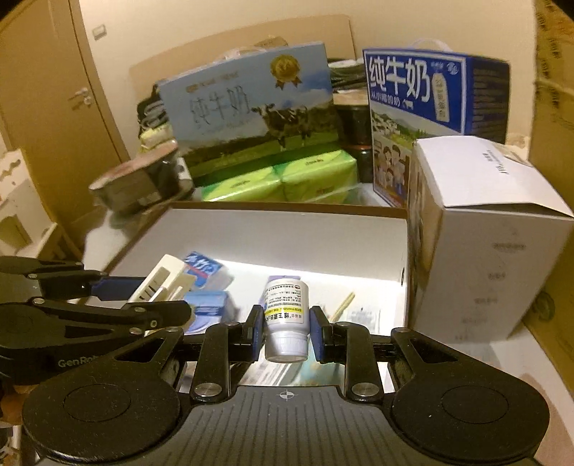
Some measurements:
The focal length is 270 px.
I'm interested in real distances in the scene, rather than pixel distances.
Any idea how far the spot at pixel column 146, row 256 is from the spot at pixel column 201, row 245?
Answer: 3.8 inches.
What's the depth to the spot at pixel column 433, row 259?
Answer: 7.2 inches.
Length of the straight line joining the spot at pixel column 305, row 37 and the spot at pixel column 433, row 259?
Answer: 62.7 inches.
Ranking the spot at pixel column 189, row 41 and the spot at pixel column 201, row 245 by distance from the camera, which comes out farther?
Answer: The spot at pixel column 189, row 41.
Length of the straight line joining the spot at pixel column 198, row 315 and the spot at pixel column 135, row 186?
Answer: 11.6 inches.
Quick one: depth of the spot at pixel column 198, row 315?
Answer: 12.0 inches.
